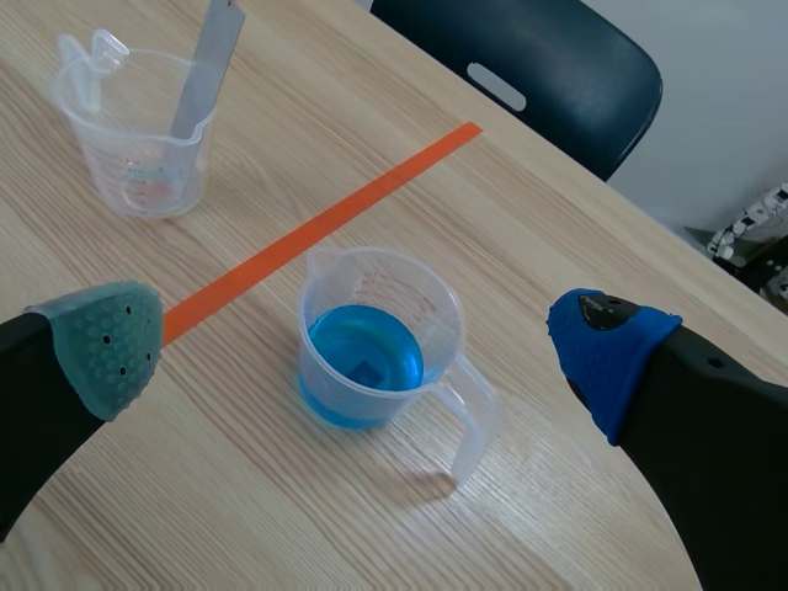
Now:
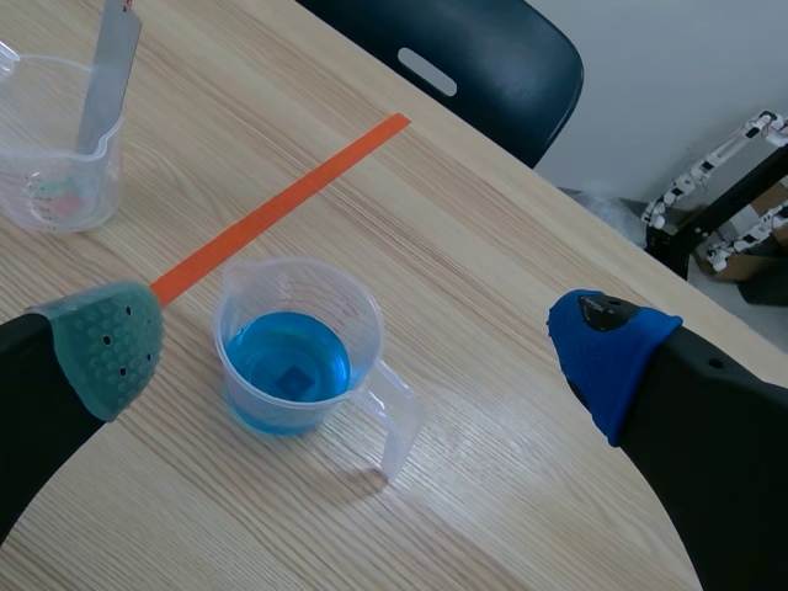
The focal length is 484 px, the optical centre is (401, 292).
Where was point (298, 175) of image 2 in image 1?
[372, 176]
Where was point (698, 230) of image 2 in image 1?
[770, 263]
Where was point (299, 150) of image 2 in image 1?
[374, 153]
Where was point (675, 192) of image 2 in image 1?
[745, 222]
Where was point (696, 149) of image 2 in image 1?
[769, 178]
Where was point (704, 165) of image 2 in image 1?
[780, 194]
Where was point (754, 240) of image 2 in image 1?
out of view
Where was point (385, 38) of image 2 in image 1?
[456, 54]
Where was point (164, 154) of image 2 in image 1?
[246, 151]
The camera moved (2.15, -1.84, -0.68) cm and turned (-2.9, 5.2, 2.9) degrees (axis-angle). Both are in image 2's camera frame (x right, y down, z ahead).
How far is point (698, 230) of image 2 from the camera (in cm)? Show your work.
Match in image 1: (770, 263)
Lens distortion: small
Without the rotation = (770, 263) rotated by (2.9, -5.2, -2.9) degrees = (704, 224)
Parallax in x = 704 - 698 = 6 px, too small to triangulate
Depth by eye ≈ 162.6 cm
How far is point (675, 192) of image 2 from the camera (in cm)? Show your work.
Match in image 1: (745, 222)
Lens distortion: small
Without the rotation = (745, 222) rotated by (2.9, -5.2, -2.9) degrees = (681, 186)
Parallax in x = 681 - 675 = 6 px, too small to triangulate
Depth by eye ≈ 156.7 cm
